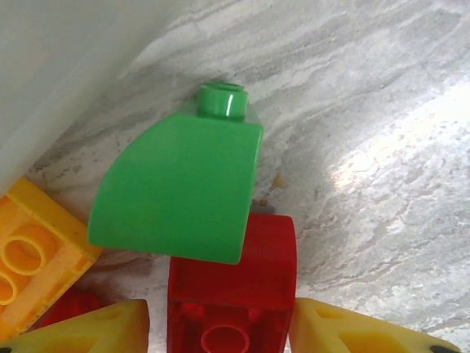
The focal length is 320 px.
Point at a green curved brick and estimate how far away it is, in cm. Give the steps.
Position in the image: (180, 188)
Edge pixels: (119, 156), (255, 180)
Size in pixels = √((255 − 119)² + (180 − 156)²) = 138 px
Actual size ≈ 2.5 cm
Distance from the camera = focal length × actual size / size in pixels = 320 × 2.5 / 138 = 5.8 cm
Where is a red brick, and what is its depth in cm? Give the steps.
Position in the image: (262, 261)
Edge pixels: (167, 301), (293, 303)
Size in pixels = √((293 − 167)² + (303 − 301)²) = 126 px
Actual size ≈ 3.1 cm
Distance from the camera = focal length × actual size / size in pixels = 320 × 3.1 / 126 = 7.9 cm
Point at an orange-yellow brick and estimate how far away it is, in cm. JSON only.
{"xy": [9, 265], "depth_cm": 9.1}
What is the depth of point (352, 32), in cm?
7.6
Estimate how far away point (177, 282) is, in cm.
8.0
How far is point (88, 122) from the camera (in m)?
0.087
